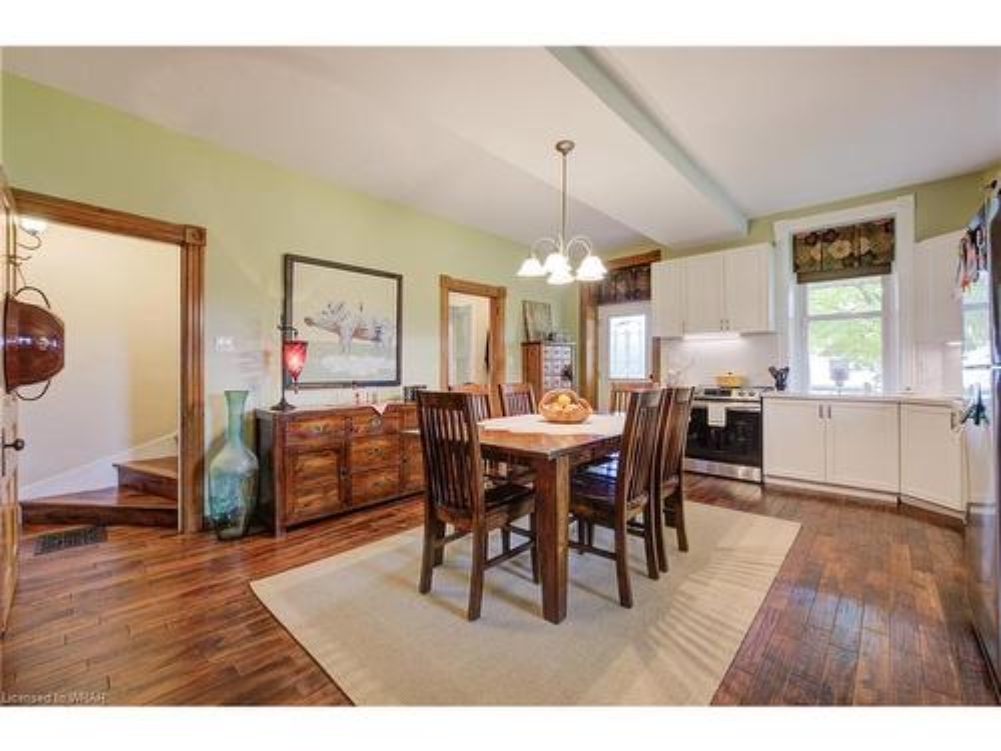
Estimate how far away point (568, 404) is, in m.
2.595
